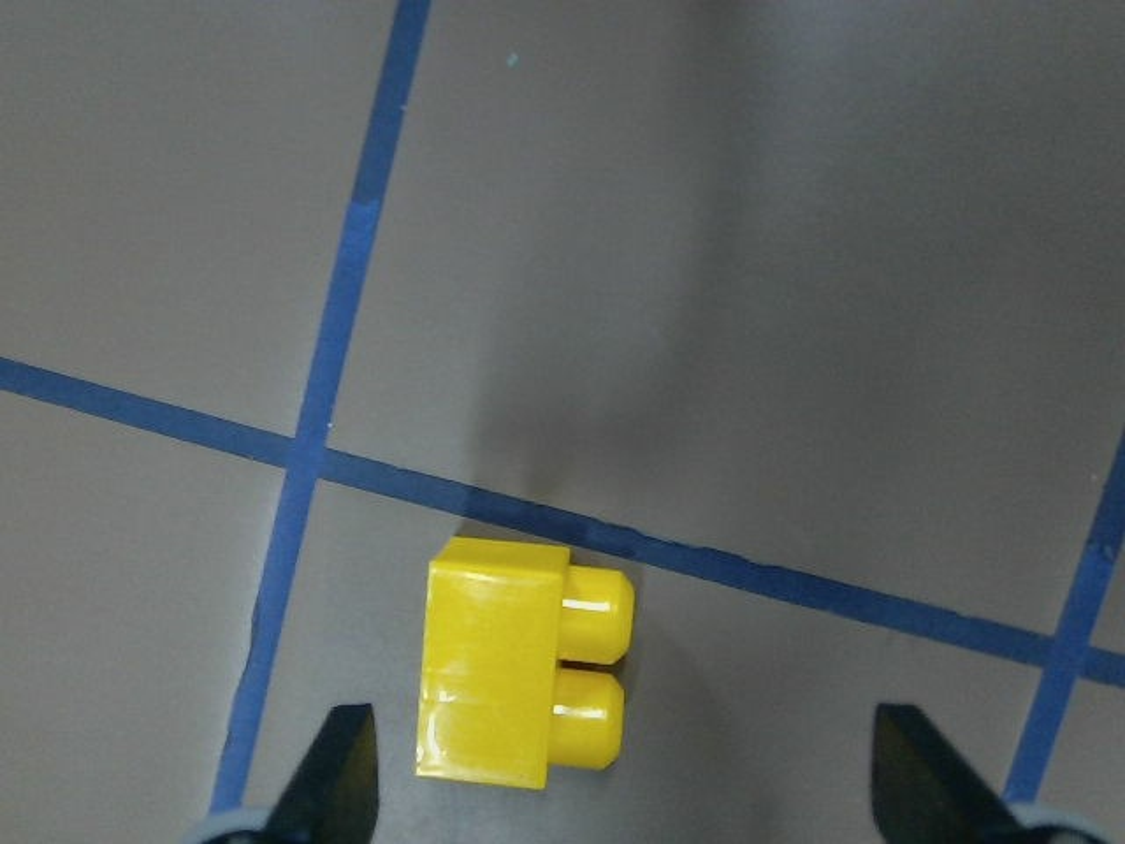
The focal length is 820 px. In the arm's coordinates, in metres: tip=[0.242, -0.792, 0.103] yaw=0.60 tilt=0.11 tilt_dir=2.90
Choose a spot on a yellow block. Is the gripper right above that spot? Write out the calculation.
Yellow block: at (514, 611)
Going straight down, the gripper lands at: (632, 622)
Offset right in the picture ≈ -0.032 m
Offset up in the picture ≈ 0.005 m
Picture right, in the arm's axes = (cos(yaw), sin(yaw)) = (cos(0.60), sin(0.60)) = (0.825, 0.565)
Picture up, in the arm's axes = (-sin(yaw), cos(yaw)) = (-0.565, 0.825)
Move = offset right × picture right + offset up × picture up = -0.032 × (0.825, 0.565) + 0.005 × (-0.565, 0.825) = (-0.029, -0.014) m
Target = tip + move = (0.242, -0.792) + (-0.029, -0.014) = (0.213, -0.806) m
Distance to move = √((-0.029)² + (-0.014)²) = 0.032 m
Lined up (within 0.02 m)? 0.032 ≥ 0.02, so no
